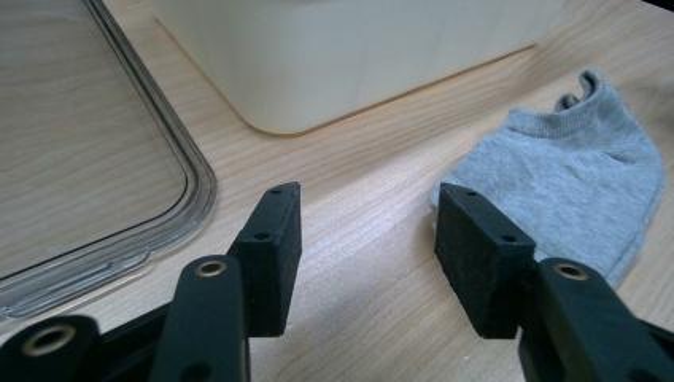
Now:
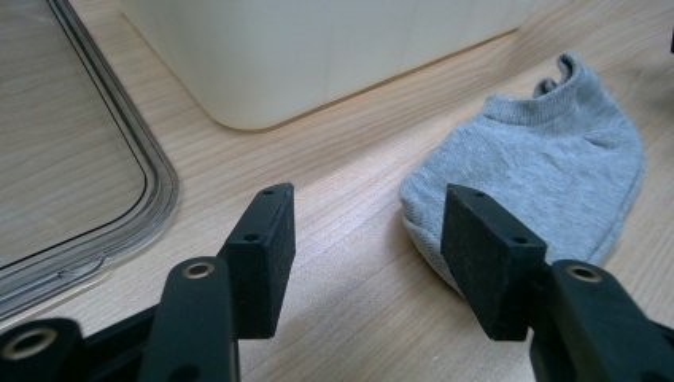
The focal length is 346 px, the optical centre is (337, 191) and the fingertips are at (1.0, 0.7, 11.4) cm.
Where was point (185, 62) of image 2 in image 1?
[223, 68]
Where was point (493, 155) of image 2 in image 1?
[518, 165]
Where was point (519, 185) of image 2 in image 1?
[542, 195]
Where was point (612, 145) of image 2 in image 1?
[632, 160]
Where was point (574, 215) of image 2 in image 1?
[598, 226]
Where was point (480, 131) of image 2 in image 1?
[505, 142]
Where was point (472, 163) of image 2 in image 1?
[499, 172]
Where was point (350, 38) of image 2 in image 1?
[381, 50]
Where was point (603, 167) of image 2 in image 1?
[624, 181]
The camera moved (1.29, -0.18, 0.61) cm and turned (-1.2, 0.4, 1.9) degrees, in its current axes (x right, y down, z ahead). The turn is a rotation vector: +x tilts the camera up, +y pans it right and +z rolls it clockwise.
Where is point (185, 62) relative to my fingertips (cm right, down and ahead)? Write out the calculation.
Same point in image 1: (223, 68)
Lens distortion: small
Corrected for the turn = (223, 68) rotated by (1.2, -0.4, -1.9) degrees = (215, 63)
Disparity in x = 215 - 185 = 30 px
Pixels from centre = 215 - 337 = -122 px
Depth = (focal length × move right - pixels from centre × move ahead) / disparity = (346 × 1.29 - (-122) × 0.61) / 30 = (446.34 - (-74.42)) / 30 = 520.76 / 30 = 17.4 cm
Right of the camera = (x - centre x) × depth / focal length = (185 - 337) × 17.4 / 346 = -7.6 cm
Down from the camera = (y - centre y) × depth / focal length = (62 - 191) × 17.4 / 346 = -6.5 cm
From the fingertips = (right, down, depth) - fingertips = (-7.6, -6.5, 17.4) - (1.0, 0.7, 11.4) = (-8.6, -7.2, 6.0) cm
If I closed now, would that point be between the fingertips? no
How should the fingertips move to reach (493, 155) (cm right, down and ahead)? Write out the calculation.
Same point in image 1: (518, 165)
Lens distortion: small
Corrected for the turn = (518, 165) rotated by (1.2, -0.4, -1.9) degrees = (514, 152)
Disparity in x = 514 - 493 = 21 px
Pixels from centre = 514 - 337 = 177 px
Depth = (focal length × move right - pixels from centre × move ahead) / disparity = (346 × 1.29 - 177 × 0.61) / 21 = (446.34 - 107.97) / 21 = 338.37 / 21 = 16.1 cm
Right of the camera = (x - centre x) × depth / focal length = (493 - 337) × 16.1 / 346 = 7.3 cm
Down from the camera = (y - centre y) × depth / focal length = (155 - 191) × 16.1 / 346 = -1.7 cm
From the fingertips = (right, down, depth) - fingertips = (7.3, -1.7, 16.1) - (1.0, 0.7, 11.4) = (6.3, -2.4, 4.7) cm
If I closed now, would that point be between the fingertips? no
